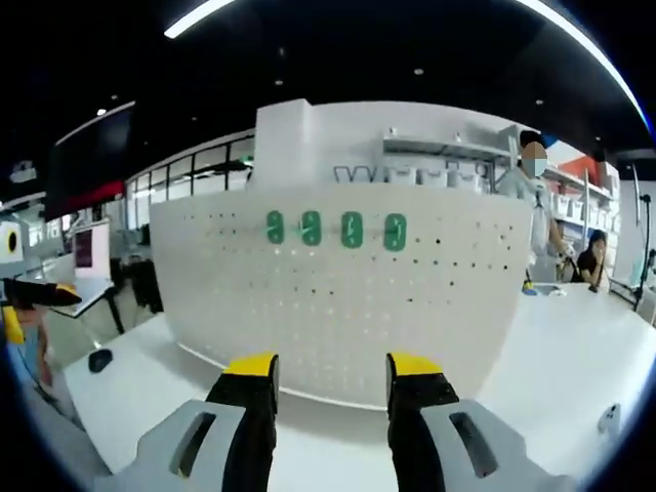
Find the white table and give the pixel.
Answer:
(574, 349)

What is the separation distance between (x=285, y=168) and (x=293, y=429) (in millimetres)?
2705

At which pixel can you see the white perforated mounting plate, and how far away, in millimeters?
[349,308], 280 millimeters

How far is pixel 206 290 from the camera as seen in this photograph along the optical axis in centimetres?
34.9

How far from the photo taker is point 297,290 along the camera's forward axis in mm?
295

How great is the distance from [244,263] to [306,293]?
10.7 cm

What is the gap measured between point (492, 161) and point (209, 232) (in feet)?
9.79

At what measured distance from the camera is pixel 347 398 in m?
0.32

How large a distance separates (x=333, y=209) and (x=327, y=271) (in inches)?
3.07

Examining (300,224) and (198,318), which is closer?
(300,224)

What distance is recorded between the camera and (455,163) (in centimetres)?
221.1

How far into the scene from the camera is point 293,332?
31.4 cm

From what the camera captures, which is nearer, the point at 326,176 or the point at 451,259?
the point at 451,259

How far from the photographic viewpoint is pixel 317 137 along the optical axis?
8.551ft

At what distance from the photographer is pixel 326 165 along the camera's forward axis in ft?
8.74

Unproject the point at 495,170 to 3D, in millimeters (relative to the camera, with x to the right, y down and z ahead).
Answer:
(2092, -1063, 2041)

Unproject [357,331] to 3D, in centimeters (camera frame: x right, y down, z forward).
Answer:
(3.5, 10.7, 28.6)

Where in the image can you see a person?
(540, 220)

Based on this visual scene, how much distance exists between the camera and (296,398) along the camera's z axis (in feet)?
1.12

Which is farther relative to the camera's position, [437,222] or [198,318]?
[198,318]
